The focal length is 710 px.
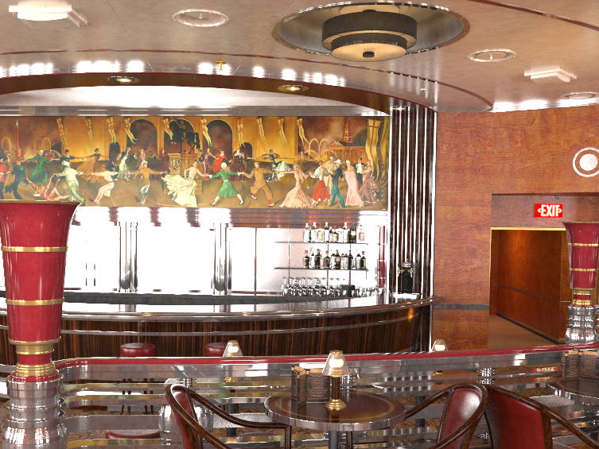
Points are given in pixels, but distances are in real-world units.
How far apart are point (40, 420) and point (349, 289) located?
23.8 ft

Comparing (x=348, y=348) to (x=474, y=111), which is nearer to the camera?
(x=348, y=348)

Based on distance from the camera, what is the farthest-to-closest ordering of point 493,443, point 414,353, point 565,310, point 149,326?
point 565,310 → point 149,326 → point 414,353 → point 493,443

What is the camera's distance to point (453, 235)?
9830 mm

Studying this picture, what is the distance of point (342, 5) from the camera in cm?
537

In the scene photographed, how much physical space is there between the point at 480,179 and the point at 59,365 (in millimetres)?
7625

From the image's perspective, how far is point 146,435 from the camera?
3.85 m

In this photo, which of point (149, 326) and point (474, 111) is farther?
point (474, 111)

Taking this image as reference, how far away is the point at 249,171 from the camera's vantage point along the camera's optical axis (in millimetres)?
10226

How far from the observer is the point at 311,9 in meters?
5.48

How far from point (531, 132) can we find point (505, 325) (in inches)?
246

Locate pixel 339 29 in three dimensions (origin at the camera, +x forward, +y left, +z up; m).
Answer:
(5.84, -0.32, 1.59)

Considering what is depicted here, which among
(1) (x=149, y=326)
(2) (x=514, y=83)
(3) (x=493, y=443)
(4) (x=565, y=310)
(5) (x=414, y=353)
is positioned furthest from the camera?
(4) (x=565, y=310)

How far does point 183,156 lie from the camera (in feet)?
33.7

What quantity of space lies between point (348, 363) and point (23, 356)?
1566 mm

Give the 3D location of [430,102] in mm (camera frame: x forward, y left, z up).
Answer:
(9363, -1703, 1589)

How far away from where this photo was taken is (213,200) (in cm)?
1024

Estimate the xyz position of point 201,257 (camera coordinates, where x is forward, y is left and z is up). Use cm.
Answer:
(1044, 146, -49)

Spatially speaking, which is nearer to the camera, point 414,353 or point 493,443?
point 493,443

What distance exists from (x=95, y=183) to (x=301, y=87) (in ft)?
12.6

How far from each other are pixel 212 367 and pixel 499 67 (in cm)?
524

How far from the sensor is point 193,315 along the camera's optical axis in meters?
7.19

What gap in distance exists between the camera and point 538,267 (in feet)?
44.4
